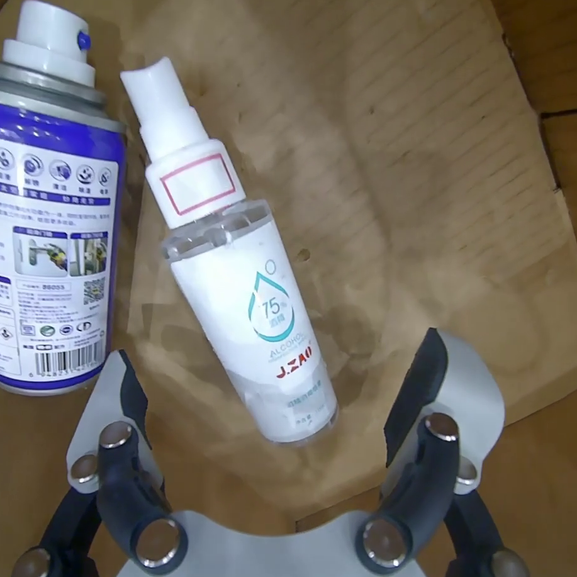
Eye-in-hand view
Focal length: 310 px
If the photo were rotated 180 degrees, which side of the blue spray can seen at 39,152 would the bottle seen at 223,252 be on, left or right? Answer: left
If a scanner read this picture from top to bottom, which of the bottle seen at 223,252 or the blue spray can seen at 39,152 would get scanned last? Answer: the bottle
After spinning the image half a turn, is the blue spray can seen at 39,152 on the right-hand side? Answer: yes
